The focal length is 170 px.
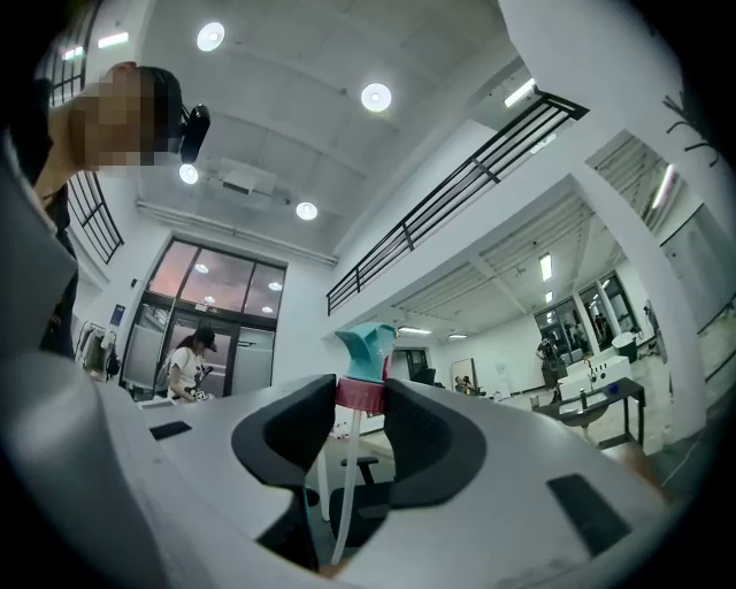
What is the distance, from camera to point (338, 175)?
3.252 m

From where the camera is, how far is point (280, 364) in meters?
3.202

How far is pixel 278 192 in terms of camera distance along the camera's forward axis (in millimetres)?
3399

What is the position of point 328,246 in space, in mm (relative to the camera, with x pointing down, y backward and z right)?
(-1266, -4768, -999)

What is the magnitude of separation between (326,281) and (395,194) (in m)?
2.740

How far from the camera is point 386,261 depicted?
3.014 m

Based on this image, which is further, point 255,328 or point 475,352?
point 475,352

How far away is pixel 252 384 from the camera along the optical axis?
2.964m

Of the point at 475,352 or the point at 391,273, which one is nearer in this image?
the point at 391,273

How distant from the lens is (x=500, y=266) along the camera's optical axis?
2189 millimetres

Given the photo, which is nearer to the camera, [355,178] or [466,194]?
[466,194]

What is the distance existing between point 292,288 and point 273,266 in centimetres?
93.3

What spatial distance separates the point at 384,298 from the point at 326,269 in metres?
2.587

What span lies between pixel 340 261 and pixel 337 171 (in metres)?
2.193

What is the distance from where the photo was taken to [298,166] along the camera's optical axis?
2.990 m

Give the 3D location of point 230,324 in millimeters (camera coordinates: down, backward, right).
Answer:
(726, -3195, -2883)

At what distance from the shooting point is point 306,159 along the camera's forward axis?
2.895 meters

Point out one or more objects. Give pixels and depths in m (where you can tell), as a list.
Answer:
- white dip tube [347, 496]
- pink collar [362, 395]: 0.094 m
